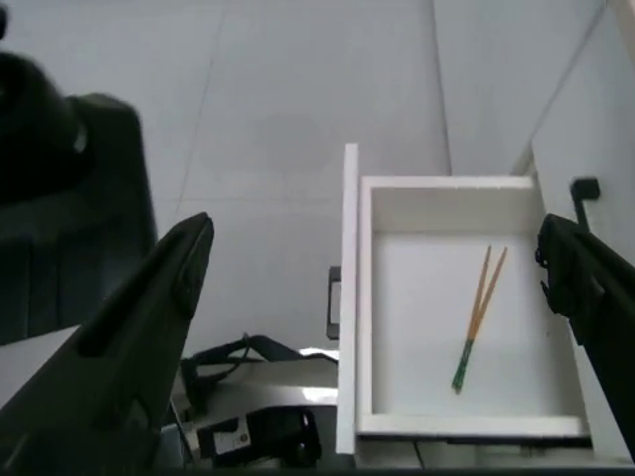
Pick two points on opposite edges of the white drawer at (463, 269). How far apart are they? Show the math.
Actual span ~ 32.1 cm
Endpoints: (463, 177), (463, 435)
Apparent span = 435 - 177 = 258 px
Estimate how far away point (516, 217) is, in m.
0.640
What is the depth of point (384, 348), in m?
0.629
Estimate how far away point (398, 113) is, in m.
1.223
